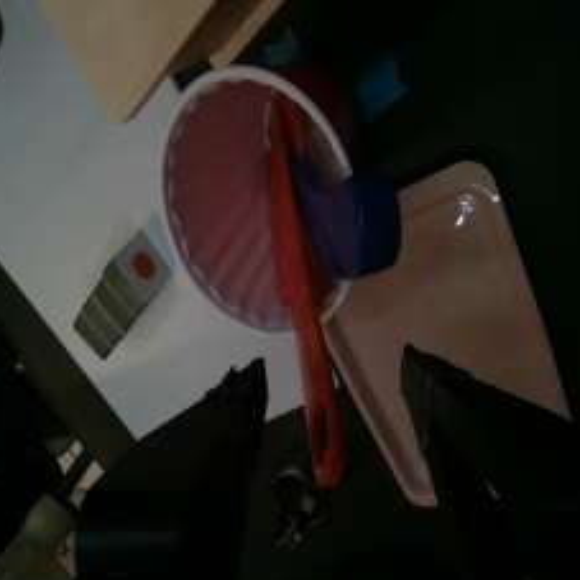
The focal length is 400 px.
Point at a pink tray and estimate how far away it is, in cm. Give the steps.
Pixel: (458, 290)
Opposite edges: (346, 383), (529, 291)
Apparent size = √((529 - 346)² + (383 - 291)²) = 205 px
Real size ≈ 15.0 cm
Depth = focal length × real size / apparent size = 400 × 15.0 / 205 = 29.3 cm
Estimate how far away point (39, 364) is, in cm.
46.9
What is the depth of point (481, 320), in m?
0.296
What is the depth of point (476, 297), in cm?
28.9
